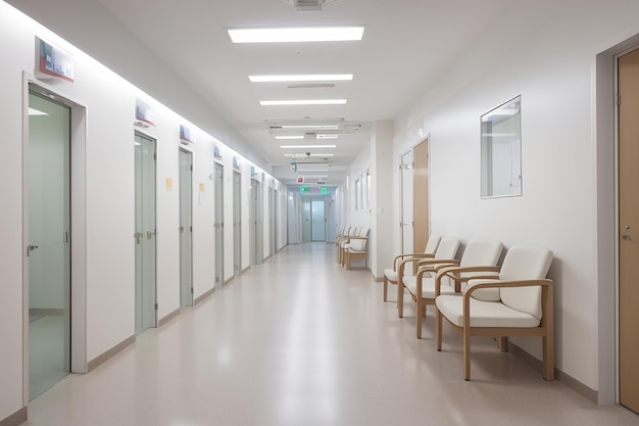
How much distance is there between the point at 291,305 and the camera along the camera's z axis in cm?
617

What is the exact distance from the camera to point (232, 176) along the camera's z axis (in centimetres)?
888

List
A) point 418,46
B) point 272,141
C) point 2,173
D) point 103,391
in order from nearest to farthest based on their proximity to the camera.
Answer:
point 2,173
point 103,391
point 418,46
point 272,141

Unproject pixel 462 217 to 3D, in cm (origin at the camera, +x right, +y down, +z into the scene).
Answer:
(178, 5, 509)

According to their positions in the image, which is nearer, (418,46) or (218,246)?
(418,46)

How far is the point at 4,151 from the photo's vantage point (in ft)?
8.52

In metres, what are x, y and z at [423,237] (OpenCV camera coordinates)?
(1.70, 0.40, 6.70)

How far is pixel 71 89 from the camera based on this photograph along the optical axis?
11.1 feet

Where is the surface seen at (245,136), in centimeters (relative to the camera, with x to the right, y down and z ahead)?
(-179, -185, 989)

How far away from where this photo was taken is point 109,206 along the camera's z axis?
397 centimetres

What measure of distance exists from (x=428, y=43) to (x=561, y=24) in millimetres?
1600

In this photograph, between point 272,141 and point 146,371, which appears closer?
point 146,371

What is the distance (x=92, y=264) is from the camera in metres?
3.64

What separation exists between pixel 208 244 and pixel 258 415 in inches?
187

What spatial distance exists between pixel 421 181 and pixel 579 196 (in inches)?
147

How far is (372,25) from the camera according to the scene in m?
4.11

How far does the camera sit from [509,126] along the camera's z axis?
13.4ft

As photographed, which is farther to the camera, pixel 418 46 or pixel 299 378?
pixel 418 46

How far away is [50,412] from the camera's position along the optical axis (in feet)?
9.22

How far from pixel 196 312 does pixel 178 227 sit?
125cm

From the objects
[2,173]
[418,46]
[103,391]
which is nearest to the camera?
[2,173]

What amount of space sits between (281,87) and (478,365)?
449 centimetres

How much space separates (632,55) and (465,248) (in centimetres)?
243
